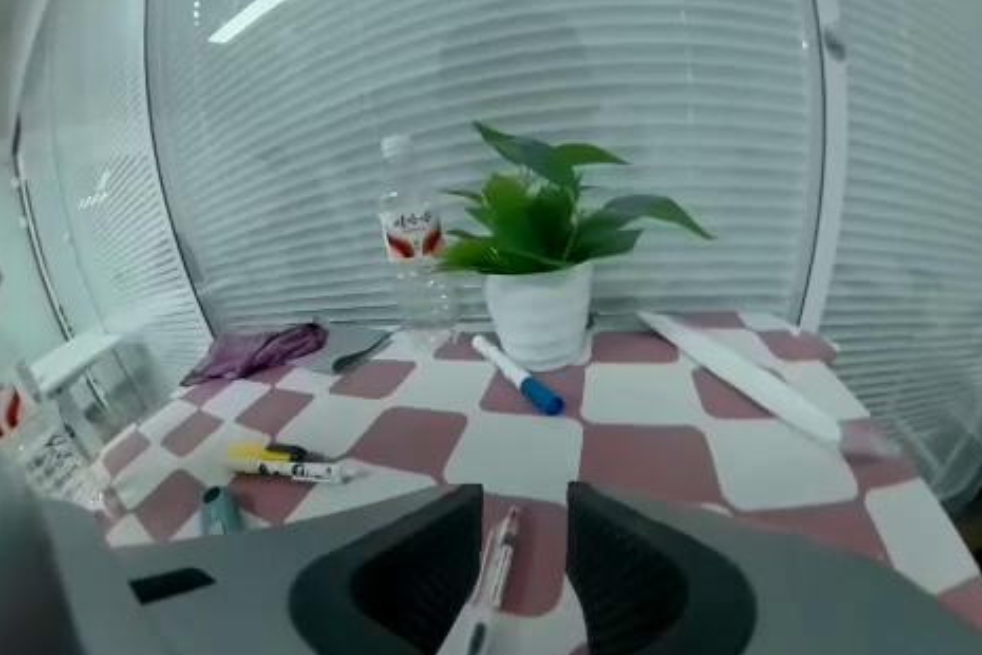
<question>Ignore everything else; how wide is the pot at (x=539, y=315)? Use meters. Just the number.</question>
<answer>0.081</answer>
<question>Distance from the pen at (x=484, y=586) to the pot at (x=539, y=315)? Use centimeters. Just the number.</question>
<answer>18.9</answer>
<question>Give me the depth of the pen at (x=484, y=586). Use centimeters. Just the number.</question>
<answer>12.5</answer>
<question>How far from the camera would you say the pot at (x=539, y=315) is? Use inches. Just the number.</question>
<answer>10.2</answer>
